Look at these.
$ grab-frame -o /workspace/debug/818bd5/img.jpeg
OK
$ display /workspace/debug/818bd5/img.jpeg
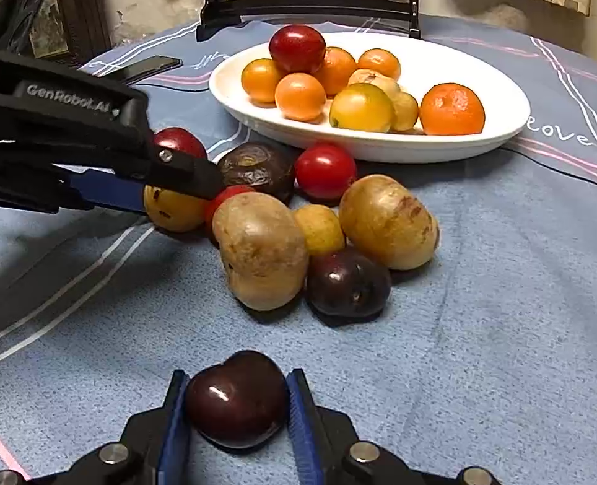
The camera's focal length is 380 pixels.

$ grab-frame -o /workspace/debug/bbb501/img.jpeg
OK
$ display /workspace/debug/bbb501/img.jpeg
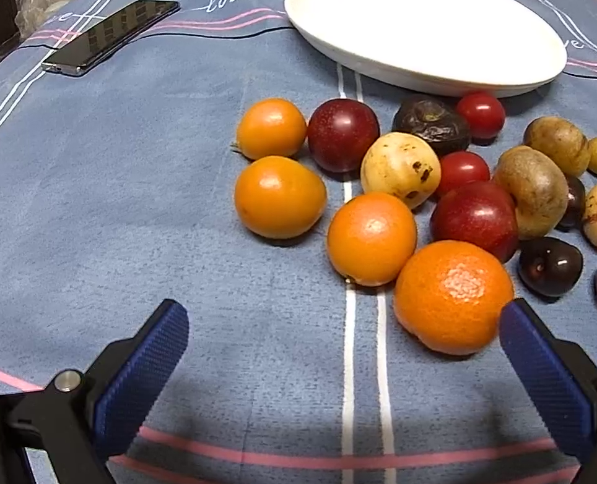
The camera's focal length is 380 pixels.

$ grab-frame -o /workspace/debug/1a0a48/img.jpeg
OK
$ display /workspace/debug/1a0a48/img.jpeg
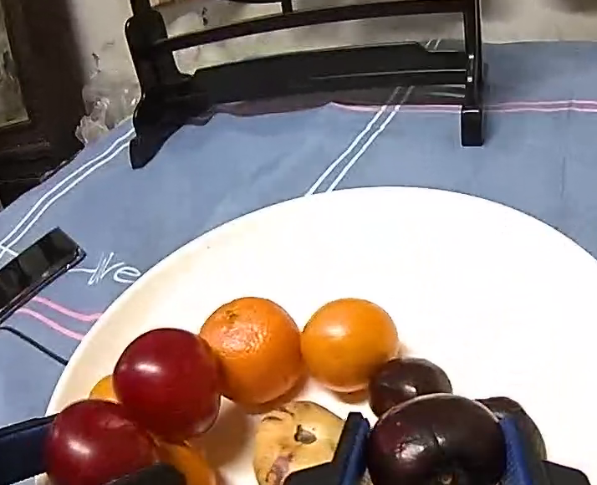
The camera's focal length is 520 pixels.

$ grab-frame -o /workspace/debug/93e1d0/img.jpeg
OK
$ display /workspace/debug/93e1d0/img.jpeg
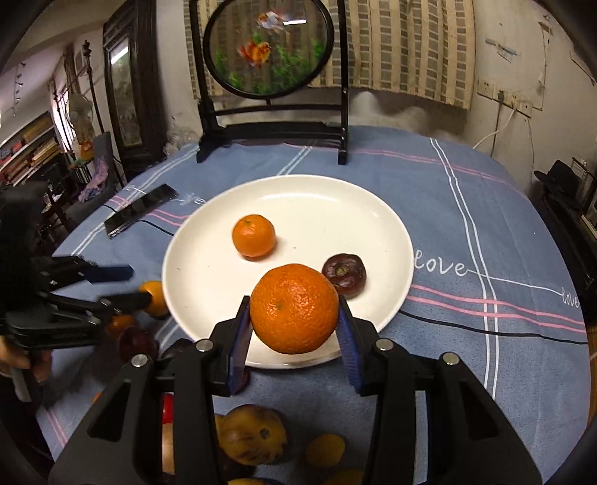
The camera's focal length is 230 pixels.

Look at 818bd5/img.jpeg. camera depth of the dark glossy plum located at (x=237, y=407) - 9cm
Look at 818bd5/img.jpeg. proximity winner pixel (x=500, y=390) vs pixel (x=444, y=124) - pixel (x=500, y=390)
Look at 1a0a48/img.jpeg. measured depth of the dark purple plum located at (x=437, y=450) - 10cm
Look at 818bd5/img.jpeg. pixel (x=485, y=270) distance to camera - 16cm
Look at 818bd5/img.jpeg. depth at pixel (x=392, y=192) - 14cm
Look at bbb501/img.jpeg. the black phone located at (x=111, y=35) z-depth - 31cm
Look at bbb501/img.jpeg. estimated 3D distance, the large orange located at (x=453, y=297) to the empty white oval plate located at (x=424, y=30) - 29cm
